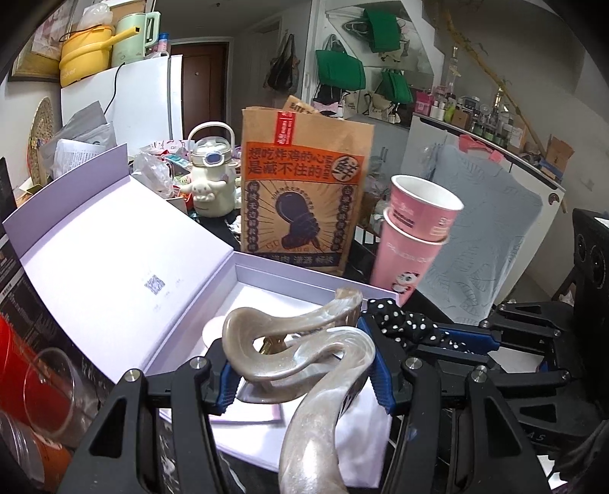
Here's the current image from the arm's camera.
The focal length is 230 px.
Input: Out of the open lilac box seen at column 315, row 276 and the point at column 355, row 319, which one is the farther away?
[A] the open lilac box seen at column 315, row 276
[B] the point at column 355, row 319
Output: [A]
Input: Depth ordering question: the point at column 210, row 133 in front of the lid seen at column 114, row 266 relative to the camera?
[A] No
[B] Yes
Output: [A]
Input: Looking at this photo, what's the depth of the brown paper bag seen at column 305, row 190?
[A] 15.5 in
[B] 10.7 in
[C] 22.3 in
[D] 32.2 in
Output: [B]
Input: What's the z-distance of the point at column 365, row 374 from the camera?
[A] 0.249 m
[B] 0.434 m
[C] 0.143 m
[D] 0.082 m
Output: [D]
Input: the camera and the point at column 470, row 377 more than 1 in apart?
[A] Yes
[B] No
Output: [A]
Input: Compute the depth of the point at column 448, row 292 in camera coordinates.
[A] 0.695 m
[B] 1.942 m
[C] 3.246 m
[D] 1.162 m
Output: [A]
